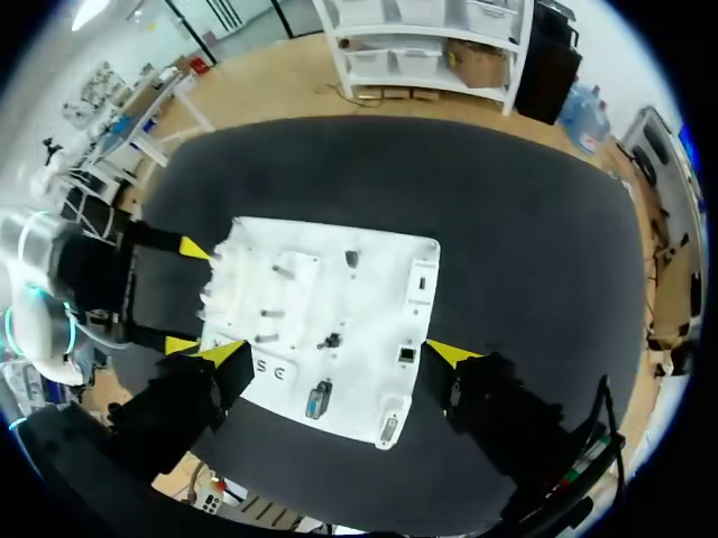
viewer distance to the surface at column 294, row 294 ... 281 mm
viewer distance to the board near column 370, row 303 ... 258 mm
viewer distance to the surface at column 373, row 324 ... 251 mm
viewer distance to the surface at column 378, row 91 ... 1271 mm
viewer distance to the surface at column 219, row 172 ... 393 mm
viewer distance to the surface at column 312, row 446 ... 227 mm
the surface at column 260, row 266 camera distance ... 304 mm
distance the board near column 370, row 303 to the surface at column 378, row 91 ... 1571 mm
